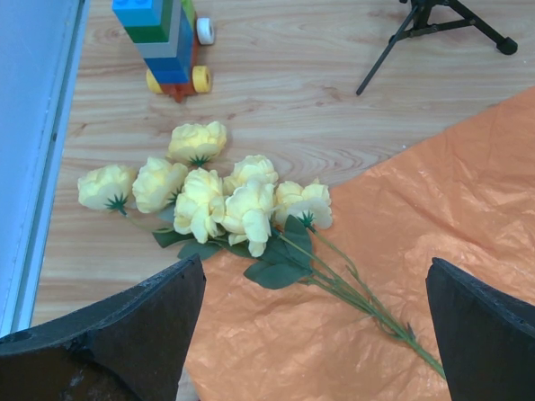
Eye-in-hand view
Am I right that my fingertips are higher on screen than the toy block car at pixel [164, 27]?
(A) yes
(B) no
(B) no
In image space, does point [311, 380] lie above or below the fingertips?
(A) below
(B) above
(A) below
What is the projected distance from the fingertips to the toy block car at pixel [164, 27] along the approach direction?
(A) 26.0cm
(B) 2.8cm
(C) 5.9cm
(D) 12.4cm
(A) 26.0cm
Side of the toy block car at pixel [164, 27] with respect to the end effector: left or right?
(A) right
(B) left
(B) left
